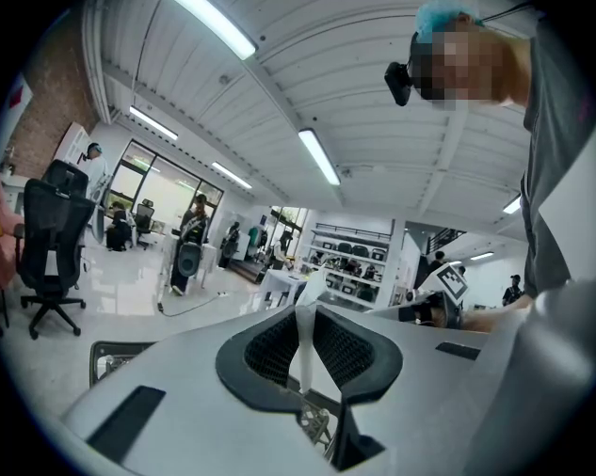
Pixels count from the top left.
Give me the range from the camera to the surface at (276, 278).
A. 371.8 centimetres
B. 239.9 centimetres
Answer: B.
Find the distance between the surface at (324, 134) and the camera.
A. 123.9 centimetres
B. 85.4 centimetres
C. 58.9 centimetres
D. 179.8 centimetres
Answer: D.
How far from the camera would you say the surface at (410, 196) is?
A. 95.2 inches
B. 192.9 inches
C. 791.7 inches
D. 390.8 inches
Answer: A.
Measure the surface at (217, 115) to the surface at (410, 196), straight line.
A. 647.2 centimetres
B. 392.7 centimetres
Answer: B.
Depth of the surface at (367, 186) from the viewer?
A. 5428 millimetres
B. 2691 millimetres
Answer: B.
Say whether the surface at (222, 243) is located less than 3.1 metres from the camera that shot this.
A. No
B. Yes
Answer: A.
